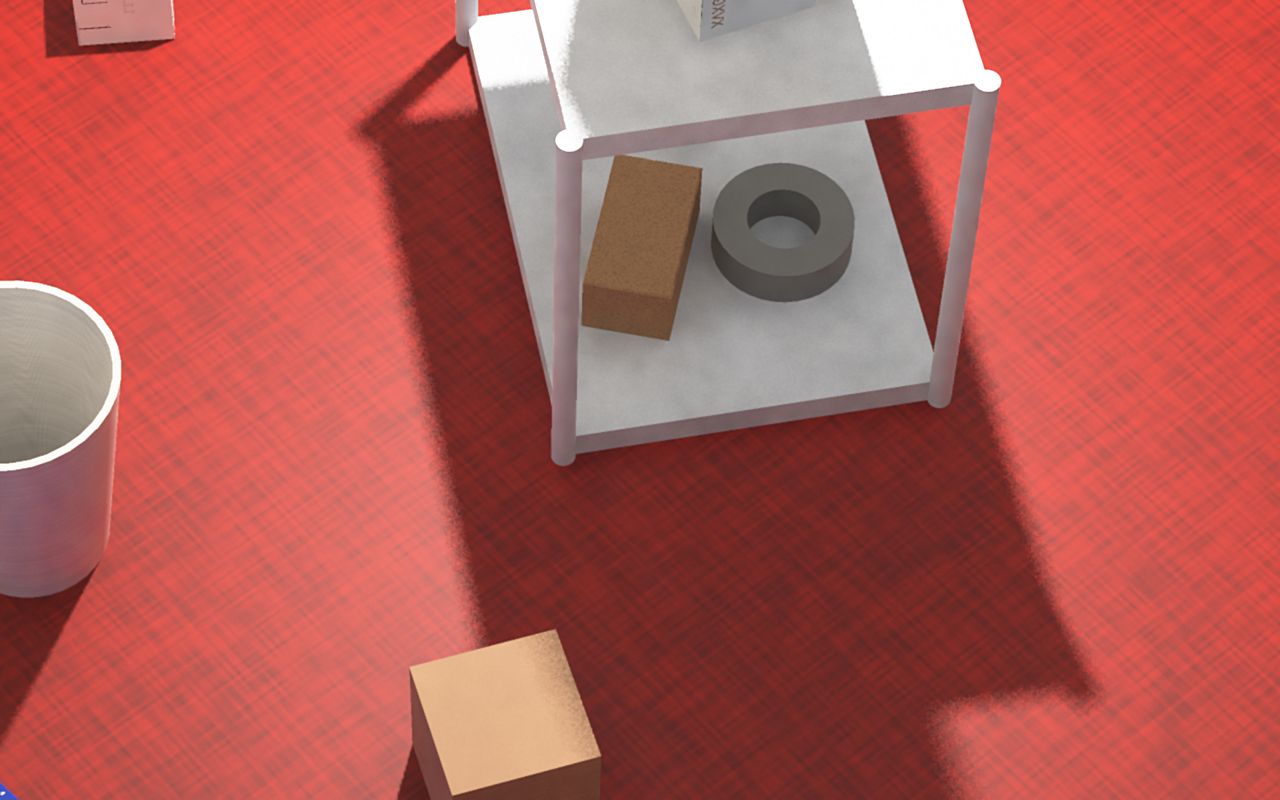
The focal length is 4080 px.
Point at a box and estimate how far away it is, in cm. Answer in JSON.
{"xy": [641, 247], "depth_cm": 173.3}
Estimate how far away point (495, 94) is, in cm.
181.9
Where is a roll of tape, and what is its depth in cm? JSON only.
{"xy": [775, 264], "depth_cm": 174.6}
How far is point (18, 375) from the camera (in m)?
1.666
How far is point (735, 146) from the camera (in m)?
1.806
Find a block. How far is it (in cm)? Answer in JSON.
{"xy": [504, 725], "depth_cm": 158.2}
